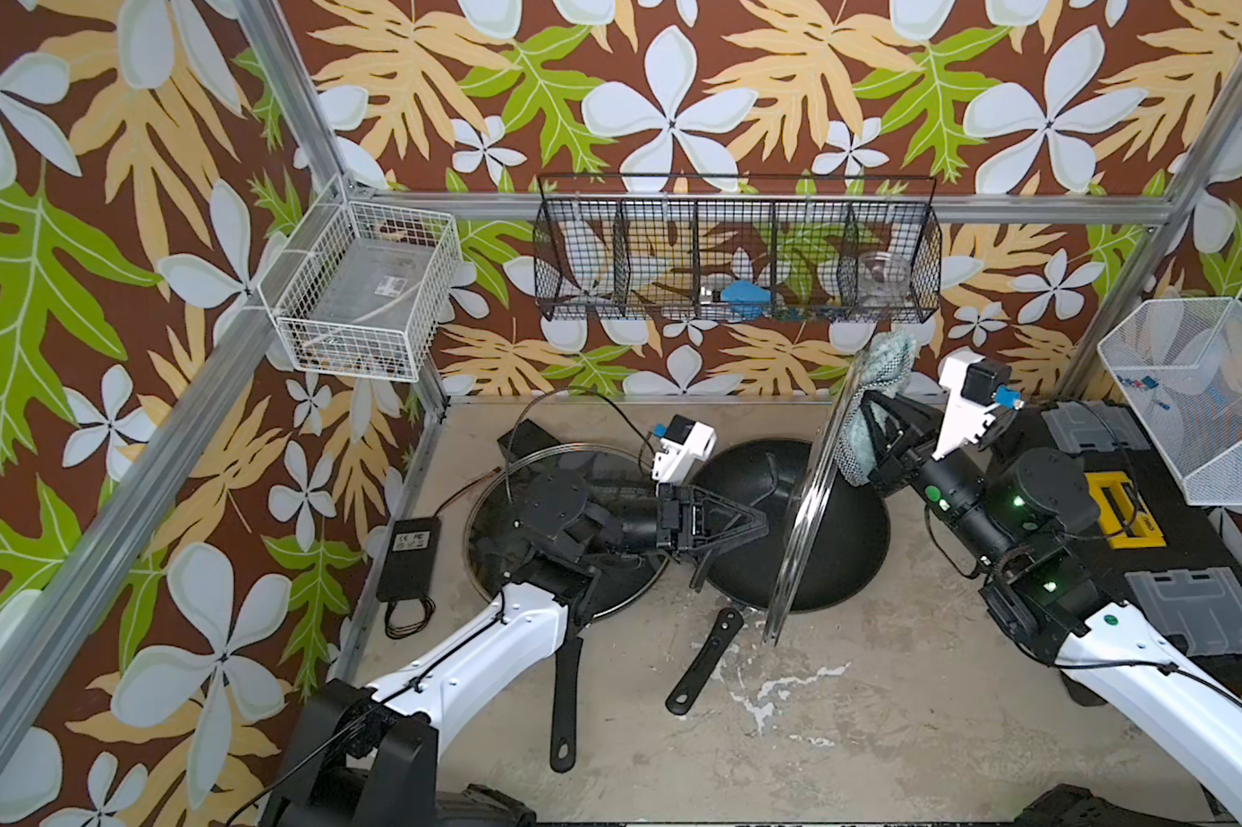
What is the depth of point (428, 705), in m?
0.456
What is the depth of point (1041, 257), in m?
1.043
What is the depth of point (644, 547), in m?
0.642
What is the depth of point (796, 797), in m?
0.809
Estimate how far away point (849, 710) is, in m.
0.876
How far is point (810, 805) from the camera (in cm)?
80.4
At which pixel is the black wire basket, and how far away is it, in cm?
(702, 250), 99.3 cm
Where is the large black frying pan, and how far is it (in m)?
(576, 524), 0.580 m
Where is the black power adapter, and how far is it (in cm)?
(411, 561), 100.0 cm
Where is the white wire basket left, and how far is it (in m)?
(365, 291), 0.873 m
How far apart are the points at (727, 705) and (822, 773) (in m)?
0.145
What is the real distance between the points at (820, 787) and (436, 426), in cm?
92.4
